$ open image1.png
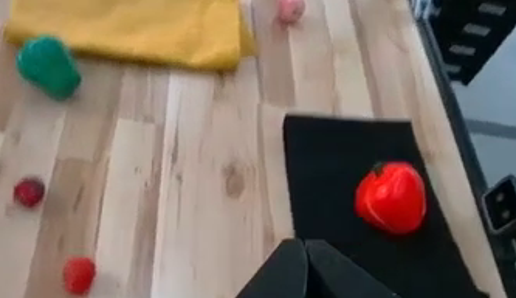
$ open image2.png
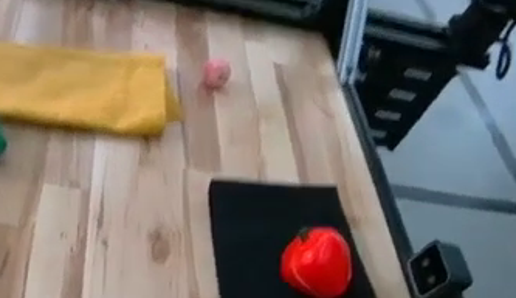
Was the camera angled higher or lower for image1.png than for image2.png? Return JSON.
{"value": "lower"}
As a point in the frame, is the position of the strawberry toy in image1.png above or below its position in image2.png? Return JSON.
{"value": "above"}
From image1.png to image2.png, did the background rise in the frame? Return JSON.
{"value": "no"}
